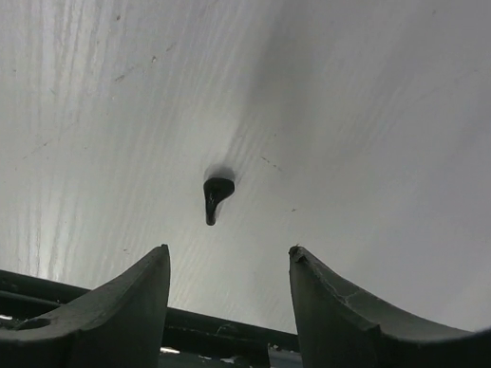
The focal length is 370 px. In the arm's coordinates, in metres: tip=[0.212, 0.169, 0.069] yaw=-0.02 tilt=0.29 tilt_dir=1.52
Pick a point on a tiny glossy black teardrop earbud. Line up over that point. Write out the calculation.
Tiny glossy black teardrop earbud: at (218, 189)
Spot straight below the gripper: (229, 185)
Error right in the picture ≈ -0.005 m
Error up in the picture ≈ -0.002 m
Picture right, in the arm's axes = (cos(yaw), sin(yaw)) = (cos(-0.02), sin(-0.02)) = (1.000, -0.020)
Picture up, in the arm's axes = (-sin(yaw), cos(yaw)) = (0.020, 1.000)
Move = error right × picture right + error up × picture up = -0.005 × (1.000, -0.020) + (-0.002) × (0.020, 1.000) = (-0.005, -0.002) m
Target = tip + move = (0.212, 0.169) + (-0.005, -0.002) = (0.207, 0.167) m
Length of the move = √((-0.005)² + (-0.002)²) = 0.005 m
Lined up before the move (within 0.02 m)? 0.005 < 0.02, so yes
